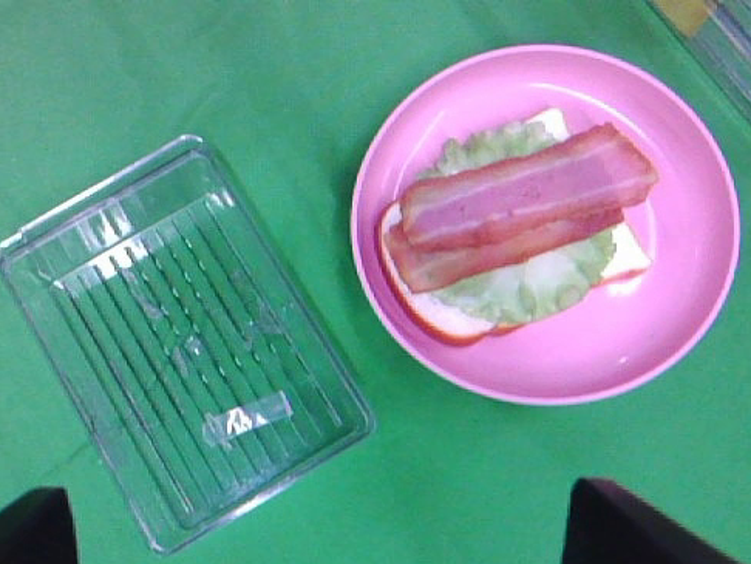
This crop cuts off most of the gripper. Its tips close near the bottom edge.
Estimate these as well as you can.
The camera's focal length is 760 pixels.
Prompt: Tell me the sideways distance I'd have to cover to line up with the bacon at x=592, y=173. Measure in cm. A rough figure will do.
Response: Right by 15 cm

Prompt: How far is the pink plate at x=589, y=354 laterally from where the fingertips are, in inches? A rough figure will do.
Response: Right by 6 in

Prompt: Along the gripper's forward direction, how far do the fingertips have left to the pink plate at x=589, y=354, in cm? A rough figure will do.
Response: ~30 cm

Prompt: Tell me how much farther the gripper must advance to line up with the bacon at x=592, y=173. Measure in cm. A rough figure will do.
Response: ~32 cm

